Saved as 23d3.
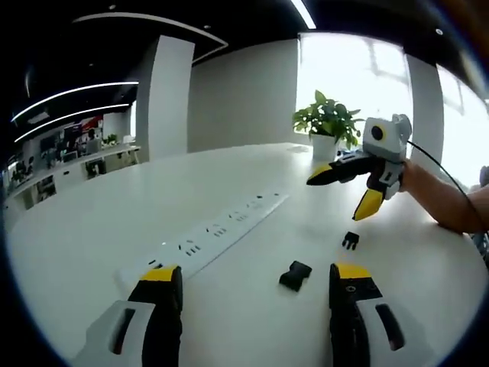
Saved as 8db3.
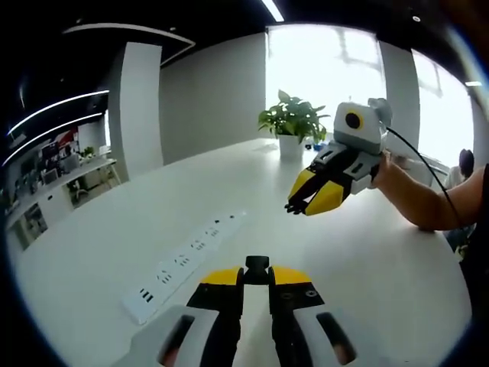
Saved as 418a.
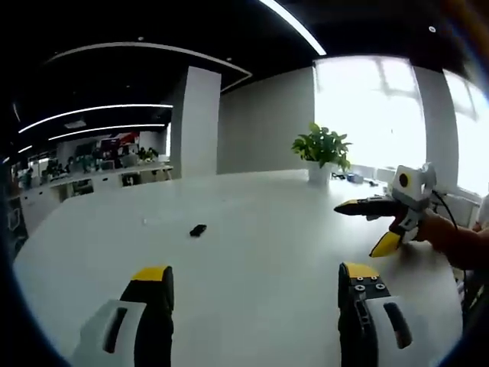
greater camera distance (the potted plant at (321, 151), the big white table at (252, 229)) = The potted plant
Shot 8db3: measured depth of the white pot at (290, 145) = 79.0cm
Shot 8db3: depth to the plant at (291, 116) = 72.1cm
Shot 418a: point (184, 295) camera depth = 14.3cm
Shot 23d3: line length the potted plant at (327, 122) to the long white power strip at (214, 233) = 69.5cm
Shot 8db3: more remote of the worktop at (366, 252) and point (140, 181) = Point (140, 181)
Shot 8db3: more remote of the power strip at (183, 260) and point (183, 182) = Point (183, 182)
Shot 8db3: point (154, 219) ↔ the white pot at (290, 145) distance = 69.6cm
